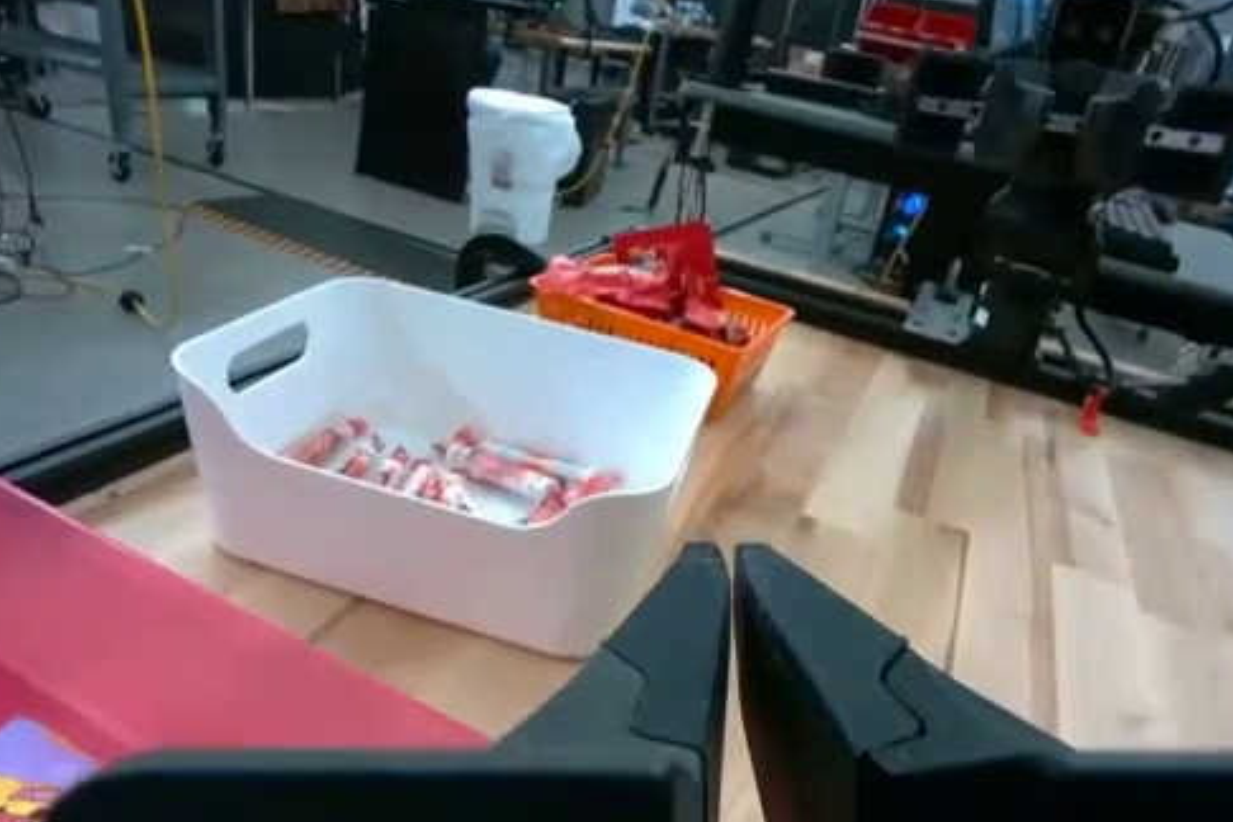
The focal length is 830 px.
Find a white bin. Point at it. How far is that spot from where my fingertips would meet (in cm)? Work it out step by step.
Where the fingertips would meet: pixel (732, 577), depth ~ 11.0 cm
White bin: pixel (422, 361), depth ~ 41.8 cm
Forward = object depth - fingertip depth = 41.8 - 11.0 = 30.8 cm
Right of the fingertips ~ -12.9 cm
Down from the fingertips ~ -5.6 cm
Total distance = sqrt(forward**2 + right**2 + down**2) = sqrt(30.8**2 + (-12.9)**2 + (-5.6)**2) = 33.9 cm
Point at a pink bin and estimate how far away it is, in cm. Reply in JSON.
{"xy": [8, 617], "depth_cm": 26.2}
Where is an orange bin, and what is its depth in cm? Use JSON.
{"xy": [737, 364], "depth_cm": 49.0}
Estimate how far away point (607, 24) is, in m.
4.80
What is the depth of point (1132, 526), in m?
0.50
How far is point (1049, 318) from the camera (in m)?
0.67
